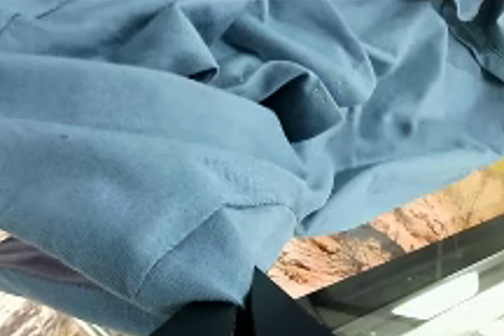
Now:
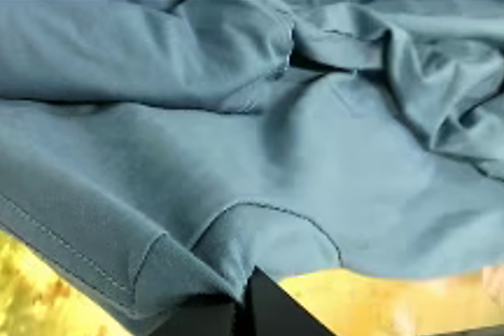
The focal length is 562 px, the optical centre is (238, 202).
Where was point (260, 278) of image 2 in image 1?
on the gripper
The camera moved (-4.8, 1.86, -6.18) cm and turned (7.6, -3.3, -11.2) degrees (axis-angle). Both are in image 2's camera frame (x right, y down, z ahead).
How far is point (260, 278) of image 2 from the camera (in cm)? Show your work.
Same point in image 1: it moves with the camera, so can't triangulate
Depth by eye ~ 15.6 cm
